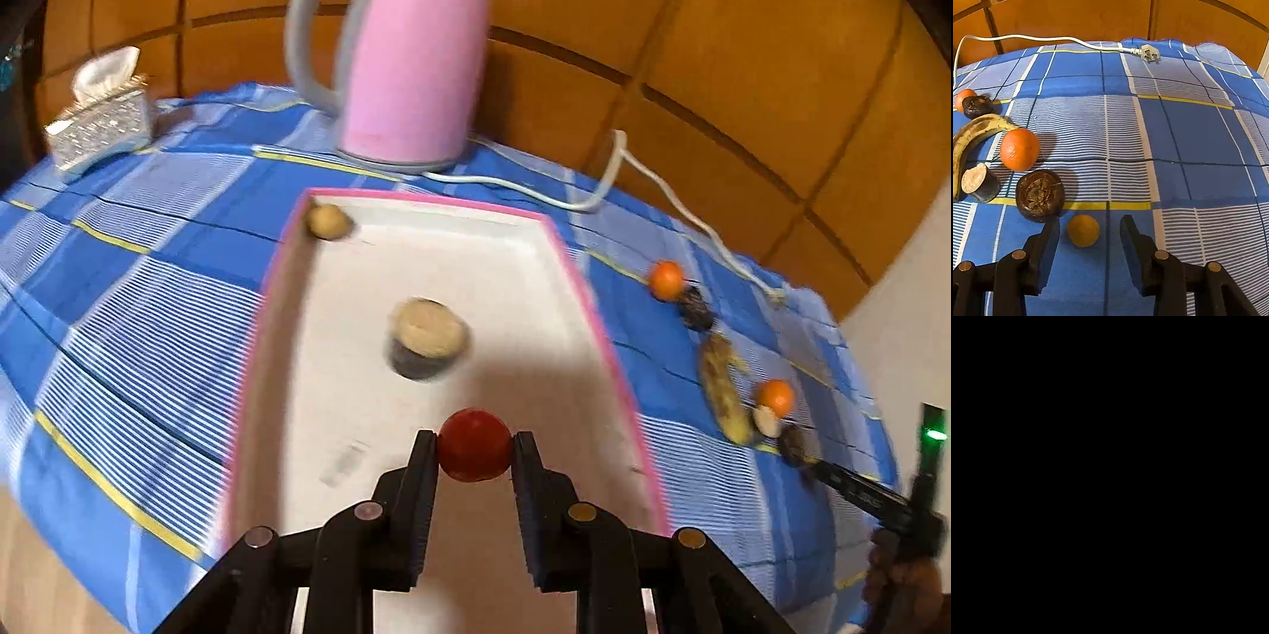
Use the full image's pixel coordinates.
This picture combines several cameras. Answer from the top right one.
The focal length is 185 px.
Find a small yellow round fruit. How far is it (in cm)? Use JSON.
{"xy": [1083, 230], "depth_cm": 12.6}
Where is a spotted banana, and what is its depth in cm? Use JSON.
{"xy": [964, 147], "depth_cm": 17.6}
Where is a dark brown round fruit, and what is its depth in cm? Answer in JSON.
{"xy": [1040, 195], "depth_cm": 13.7}
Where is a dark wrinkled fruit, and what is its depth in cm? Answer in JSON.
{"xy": [978, 107], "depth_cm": 20.5}
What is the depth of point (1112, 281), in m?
0.12
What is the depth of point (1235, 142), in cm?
18.6
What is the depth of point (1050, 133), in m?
0.20
